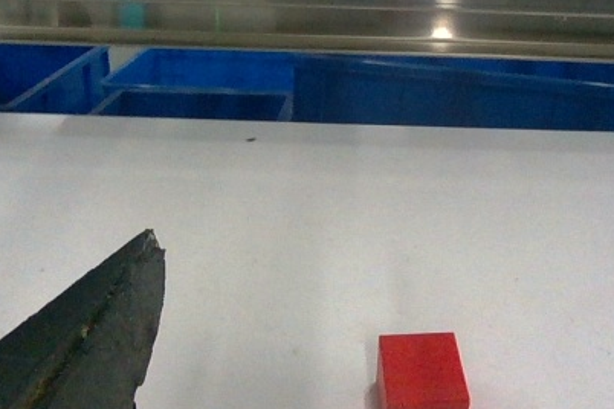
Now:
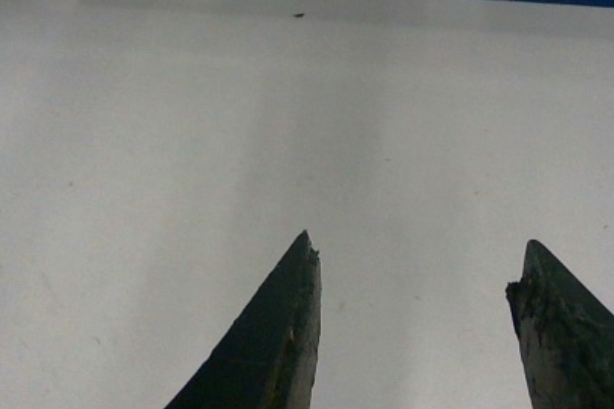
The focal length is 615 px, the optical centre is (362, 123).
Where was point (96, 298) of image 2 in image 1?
hidden
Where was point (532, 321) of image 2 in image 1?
on the gripper
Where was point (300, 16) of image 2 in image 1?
[251, 140]
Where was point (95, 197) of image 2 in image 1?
[65, 279]
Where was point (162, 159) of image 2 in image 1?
hidden
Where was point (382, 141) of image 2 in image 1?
[325, 227]
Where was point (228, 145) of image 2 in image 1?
[189, 235]
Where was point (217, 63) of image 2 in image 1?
[179, 175]
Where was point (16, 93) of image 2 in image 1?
out of view
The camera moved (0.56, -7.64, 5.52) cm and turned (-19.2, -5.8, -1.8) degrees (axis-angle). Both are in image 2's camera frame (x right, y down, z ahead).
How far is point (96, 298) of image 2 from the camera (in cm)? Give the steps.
Same point in image 1: hidden, so can't triangulate
Depth by eye ≈ 28.3 cm
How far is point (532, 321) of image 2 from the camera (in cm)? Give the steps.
Same point in image 1: it moves with the camera, so can't triangulate
Depth by eye ≈ 8.9 cm
